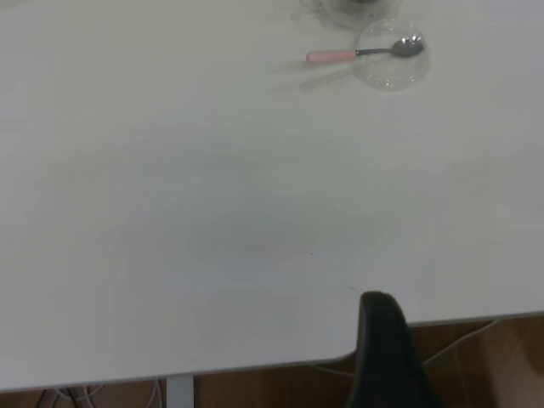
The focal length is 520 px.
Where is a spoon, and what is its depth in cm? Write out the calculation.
Pixel: (406, 47)
Edge pixels: (309, 62), (422, 44)
Apparent span = sqrt((422 - 309)^2 + (62 - 44)^2) = 114 px
Real span ≈ 12.8 cm
Distance = focal length * real span / apparent span = 520 * 12.8 / 114 = 58.4 cm
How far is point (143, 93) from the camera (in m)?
0.566
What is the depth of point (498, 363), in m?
1.221
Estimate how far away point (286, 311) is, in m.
0.467
